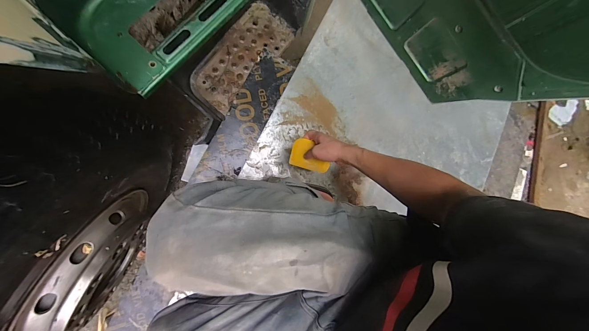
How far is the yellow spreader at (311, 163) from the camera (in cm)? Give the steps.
Endpoints: (290, 152), (330, 164)
Actual span ≈ 10.3 cm
Apparent span = √((330 - 290)² + (164 - 152)²) = 42 px
Focal length ≈ 250 px
Distance = focal length × actual span / apparent span = 250 × 10.3 / 42 = 61.3 cm
